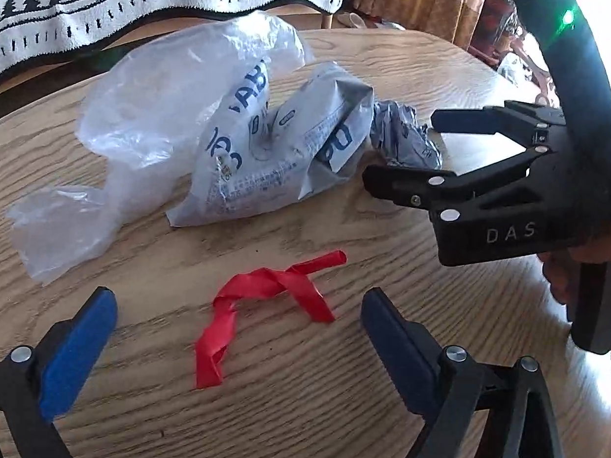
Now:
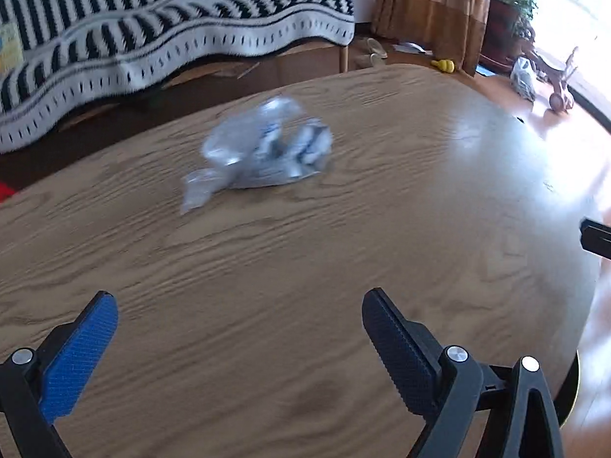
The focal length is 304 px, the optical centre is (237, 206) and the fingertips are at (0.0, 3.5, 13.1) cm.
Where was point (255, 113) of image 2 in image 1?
[227, 44]
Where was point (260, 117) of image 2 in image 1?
[236, 54]
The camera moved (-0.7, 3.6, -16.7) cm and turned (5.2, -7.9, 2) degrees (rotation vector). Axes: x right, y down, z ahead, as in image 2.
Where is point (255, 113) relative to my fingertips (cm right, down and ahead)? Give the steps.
In image 1: (227, 44)
Lens distortion: too large to triangulate
Depth by eye ≈ 27.5 cm
Right of the camera ≈ 1.7 cm
Down from the camera ≈ -8.8 cm
From the fingertips = (right, down, depth) - fingertips = (1.7, -8.8, 27.5) - (0.0, 3.5, 13.1) = (1.7, -12.3, 14.4) cm
Would closing now pinch that exact spot? no
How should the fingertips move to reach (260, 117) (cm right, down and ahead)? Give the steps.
In image 1: (236, 54)
Lens distortion: too large to triangulate
Depth by eye ≈ 27.0 cm
Right of the camera ≈ 2.2 cm
Down from the camera ≈ -8.2 cm
From the fingertips = (right, down, depth) - fingertips = (2.2, -8.2, 27.0) - (0.0, 3.5, 13.1) = (2.2, -11.7, 13.9) cm
Would closing now pinch that exact spot? no
